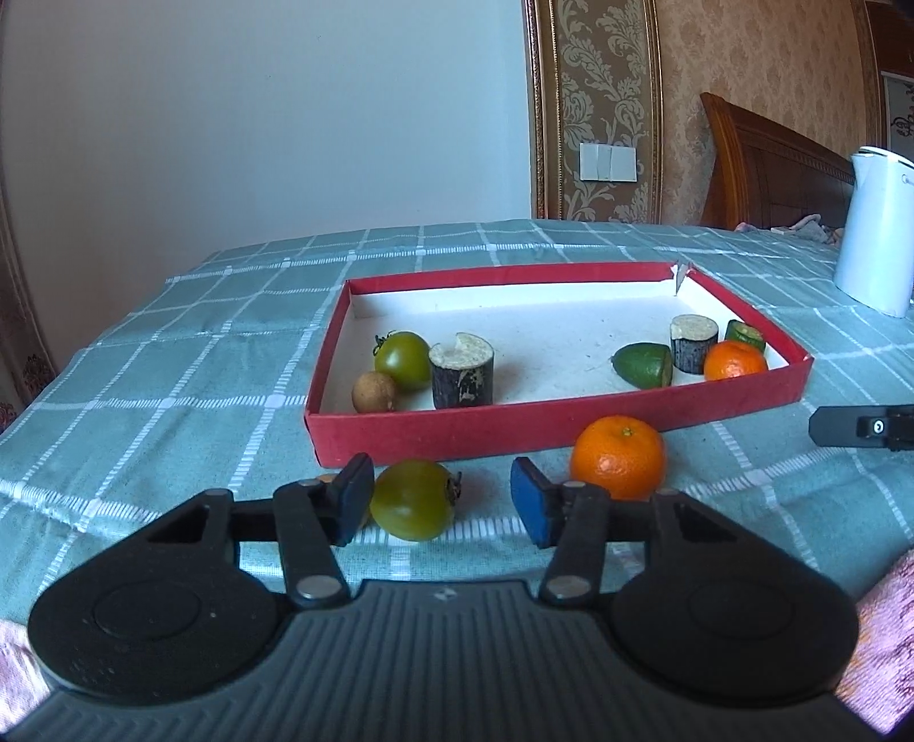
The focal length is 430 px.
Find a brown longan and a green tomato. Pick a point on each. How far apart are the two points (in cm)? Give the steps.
Brown longan: pixel (375, 391), depth ≈ 21.9 cm
Green tomato: pixel (401, 360), depth ≈ 23.8 cm
Difference in the image plane ≈ 2.0 cm
Depth difference = 23.8 - 21.9 = 1.9 cm
Total distance = √(difference in the image plane² + depth difference²) = √(2.0² + 1.9²) = 2.8 cm
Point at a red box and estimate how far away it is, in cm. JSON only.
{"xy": [560, 424], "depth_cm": 19.2}
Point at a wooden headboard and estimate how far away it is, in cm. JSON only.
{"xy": [777, 172], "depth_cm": 101.1}
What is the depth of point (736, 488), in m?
0.167
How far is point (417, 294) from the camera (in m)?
0.348
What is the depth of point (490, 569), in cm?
14.9
